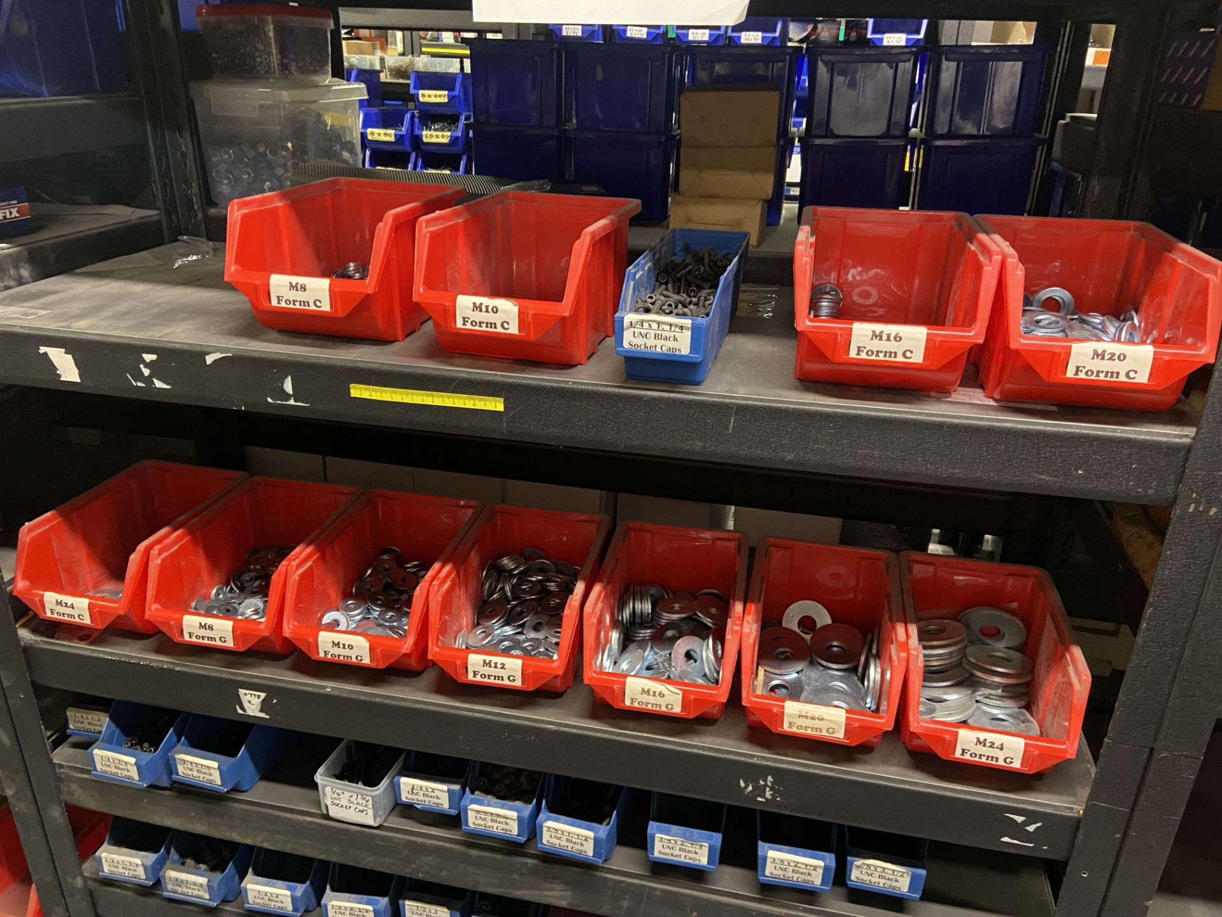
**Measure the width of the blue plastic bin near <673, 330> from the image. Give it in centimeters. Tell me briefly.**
The blue plastic bin near <673, 330>: about 9.9 centimeters.

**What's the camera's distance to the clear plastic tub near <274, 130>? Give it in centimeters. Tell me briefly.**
The clear plastic tub near <274, 130> sits about 154.5 centimeters away.

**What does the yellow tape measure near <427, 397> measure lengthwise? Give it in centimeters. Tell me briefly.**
I'd put the yellow tape measure near <427, 397> at 14.1 centimeters.

